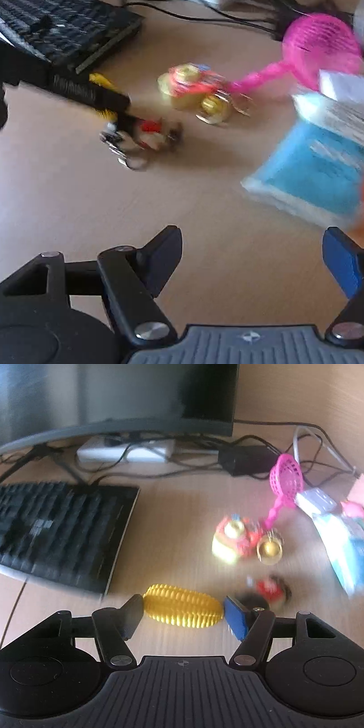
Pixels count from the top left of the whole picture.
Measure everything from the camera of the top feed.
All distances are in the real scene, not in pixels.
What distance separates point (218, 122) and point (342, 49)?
0.16 metres

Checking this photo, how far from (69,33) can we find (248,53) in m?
0.23

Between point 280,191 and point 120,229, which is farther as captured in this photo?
point 120,229

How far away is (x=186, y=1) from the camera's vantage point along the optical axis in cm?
47.6

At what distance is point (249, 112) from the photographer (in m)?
0.31

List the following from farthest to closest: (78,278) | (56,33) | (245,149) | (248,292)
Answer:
(56,33) → (245,149) → (248,292) → (78,278)

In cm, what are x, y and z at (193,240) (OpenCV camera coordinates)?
(0.7, 4.1, 23.5)

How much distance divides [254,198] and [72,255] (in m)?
0.14

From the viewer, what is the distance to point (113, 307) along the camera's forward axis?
7.1 centimetres

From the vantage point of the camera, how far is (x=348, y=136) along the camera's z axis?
0.22 meters

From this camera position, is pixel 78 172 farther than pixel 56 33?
No

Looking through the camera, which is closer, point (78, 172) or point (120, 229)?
point (120, 229)

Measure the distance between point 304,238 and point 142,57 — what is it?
0.28 m

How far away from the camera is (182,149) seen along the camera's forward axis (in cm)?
28.9

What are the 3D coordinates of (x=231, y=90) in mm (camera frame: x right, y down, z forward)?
(47, -87, 313)

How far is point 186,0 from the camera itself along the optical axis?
18.73 inches

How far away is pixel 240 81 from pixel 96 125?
152 mm

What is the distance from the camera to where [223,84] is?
31.0cm

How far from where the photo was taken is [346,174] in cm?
20.4

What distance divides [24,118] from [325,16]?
0.34 m

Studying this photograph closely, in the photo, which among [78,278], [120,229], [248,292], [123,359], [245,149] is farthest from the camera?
[245,149]

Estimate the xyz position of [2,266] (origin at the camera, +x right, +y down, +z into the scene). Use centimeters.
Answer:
(-14.5, 6.8, 23.6)

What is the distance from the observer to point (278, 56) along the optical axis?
0.36 metres
